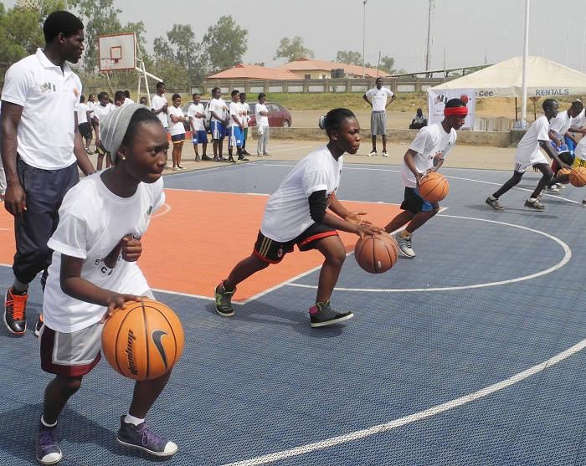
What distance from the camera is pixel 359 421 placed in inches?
147

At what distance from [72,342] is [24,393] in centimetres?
132

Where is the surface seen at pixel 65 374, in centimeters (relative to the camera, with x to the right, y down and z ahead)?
(-112, 70, 309)

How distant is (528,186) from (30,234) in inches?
452

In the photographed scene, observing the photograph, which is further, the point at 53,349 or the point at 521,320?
the point at 521,320

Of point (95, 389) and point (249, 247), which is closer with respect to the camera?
point (95, 389)

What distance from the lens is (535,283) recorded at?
21.6 ft

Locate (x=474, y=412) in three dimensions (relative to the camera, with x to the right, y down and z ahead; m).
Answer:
(1.11, 1.10, 3.84)

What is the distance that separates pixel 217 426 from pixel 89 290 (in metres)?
1.30

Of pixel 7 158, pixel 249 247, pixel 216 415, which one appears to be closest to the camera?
pixel 216 415

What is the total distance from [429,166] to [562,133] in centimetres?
647

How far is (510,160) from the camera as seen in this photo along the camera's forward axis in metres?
19.0

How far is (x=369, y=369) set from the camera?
4.45m

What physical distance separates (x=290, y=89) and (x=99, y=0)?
26.8 metres

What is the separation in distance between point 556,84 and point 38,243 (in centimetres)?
2221

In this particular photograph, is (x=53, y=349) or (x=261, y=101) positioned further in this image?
(x=261, y=101)

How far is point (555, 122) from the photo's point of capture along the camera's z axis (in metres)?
12.7

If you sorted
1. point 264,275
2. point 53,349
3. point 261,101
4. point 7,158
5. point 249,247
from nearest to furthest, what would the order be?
point 53,349
point 7,158
point 264,275
point 249,247
point 261,101

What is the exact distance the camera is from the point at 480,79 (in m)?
24.4

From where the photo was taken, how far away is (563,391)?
4.10 metres

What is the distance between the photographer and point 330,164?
16.7 feet

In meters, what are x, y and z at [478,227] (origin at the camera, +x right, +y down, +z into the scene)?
(2.79, -0.08, 9.45)

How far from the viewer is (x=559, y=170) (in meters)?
11.4
